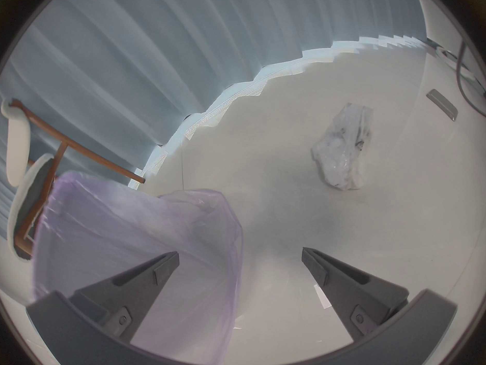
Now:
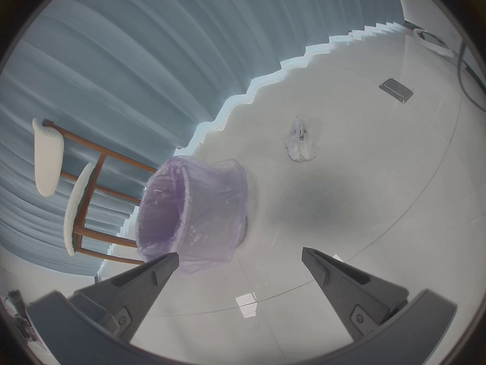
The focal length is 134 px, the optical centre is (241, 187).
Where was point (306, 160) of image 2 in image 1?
[356, 188]
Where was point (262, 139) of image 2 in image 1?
[273, 142]
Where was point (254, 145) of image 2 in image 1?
[258, 150]
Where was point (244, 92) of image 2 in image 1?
[251, 79]
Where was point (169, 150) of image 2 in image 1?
[145, 145]
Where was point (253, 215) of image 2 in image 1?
[244, 277]
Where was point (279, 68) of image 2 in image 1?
[300, 57]
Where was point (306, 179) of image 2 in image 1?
[351, 224]
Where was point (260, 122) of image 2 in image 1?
[270, 117]
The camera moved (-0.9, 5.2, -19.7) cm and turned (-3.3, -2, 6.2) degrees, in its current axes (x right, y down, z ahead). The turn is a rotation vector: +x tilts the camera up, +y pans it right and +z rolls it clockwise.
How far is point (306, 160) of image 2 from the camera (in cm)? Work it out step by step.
Same point in image 1: (356, 188)
Lens distortion: too large to triangulate
Estimated depth ≈ 35.5 cm
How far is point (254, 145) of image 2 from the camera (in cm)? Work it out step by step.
Same point in image 1: (258, 150)
Lens distortion: small
With the camera's turn undone = (258, 150) rotated by (3.3, 2, -6.2) degrees = (259, 139)
Parallax in y = 139 - 145 = -6 px, too small to triangulate
Estimated depth ≈ 49.2 cm
